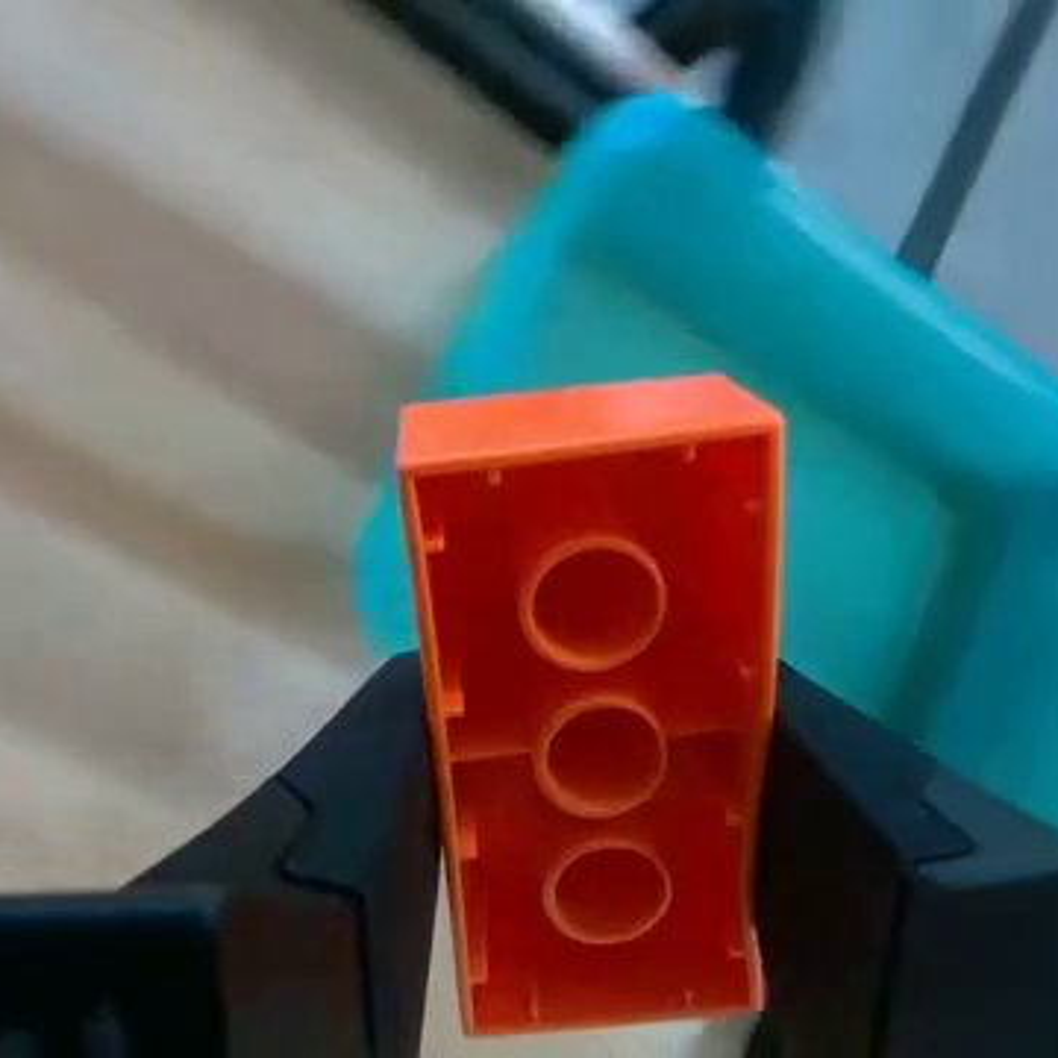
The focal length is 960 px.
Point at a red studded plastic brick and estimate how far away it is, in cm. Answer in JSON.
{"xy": [595, 489], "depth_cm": 7.8}
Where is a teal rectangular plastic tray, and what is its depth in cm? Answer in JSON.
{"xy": [980, 501], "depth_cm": 29.1}
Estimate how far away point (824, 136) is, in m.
1.363
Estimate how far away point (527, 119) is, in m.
0.242
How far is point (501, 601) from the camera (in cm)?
8.2
